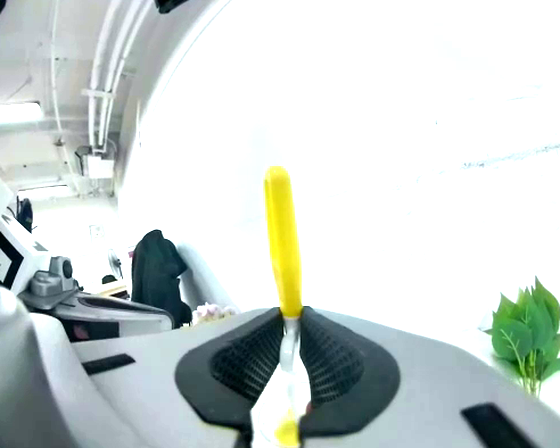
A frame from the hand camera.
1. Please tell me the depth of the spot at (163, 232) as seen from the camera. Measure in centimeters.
Roughly 111.2 cm.
